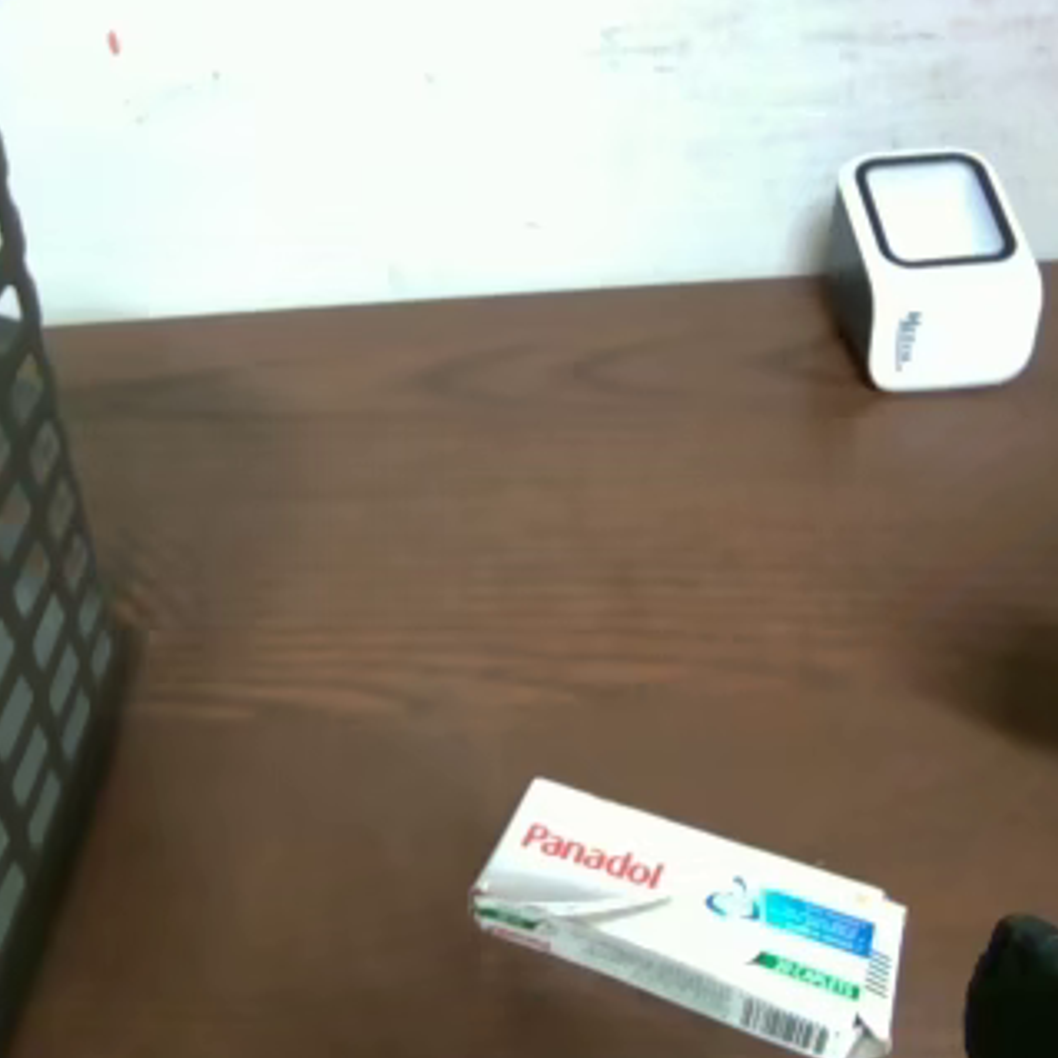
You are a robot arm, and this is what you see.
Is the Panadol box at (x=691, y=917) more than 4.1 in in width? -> Nope
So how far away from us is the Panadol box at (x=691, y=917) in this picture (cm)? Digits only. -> 33.5
